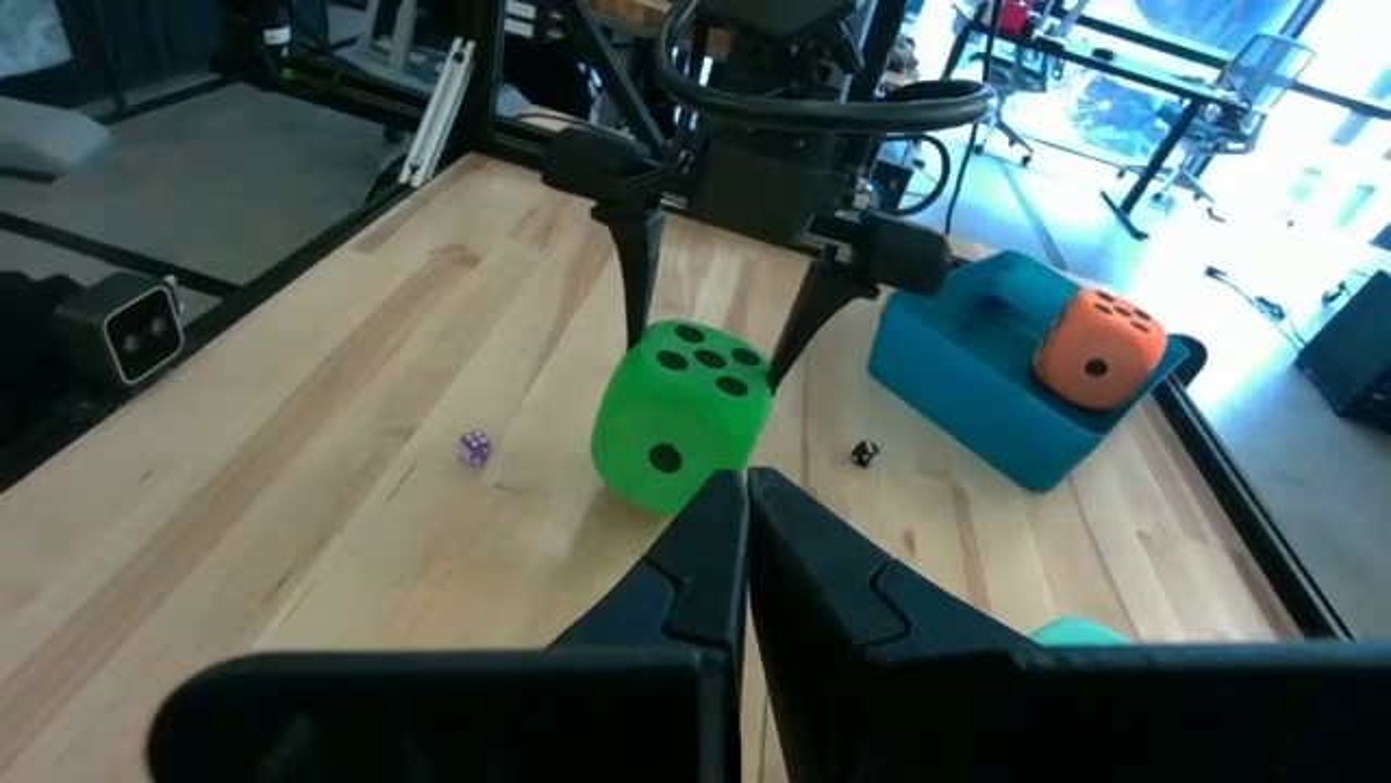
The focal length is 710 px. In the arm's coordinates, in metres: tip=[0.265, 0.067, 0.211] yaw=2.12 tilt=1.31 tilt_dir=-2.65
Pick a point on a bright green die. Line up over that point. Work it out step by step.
Bright green die: pixel (687, 394)
Going straight down, the gripper lands: below the image
Error right in the image: about 0.012 m
Error up in the image: about 0.193 m
Image right, in the arm's axes = (cos(yaw), sin(yaw)) = (cos(2.12), sin(2.12)) = (-0.522, 0.853)
Image up, in the arm's axes = (-sin(yaw), cos(yaw)) = (-0.853, -0.522)
Move = error right * image right + error up * image up = 0.012 * (-0.522, 0.853) + 0.193 * (-0.853, -0.522) = (-0.171, -0.091) m
Target = tip + move = (0.265, 0.067) + (-0.171, -0.091) = (0.094, -0.024) m
Distance to move = sqrt((-0.171)^2 + (-0.091)^2) = 0.194 m
Lined up already (within 0.02 m)? 0.194 >= 0.02, so no
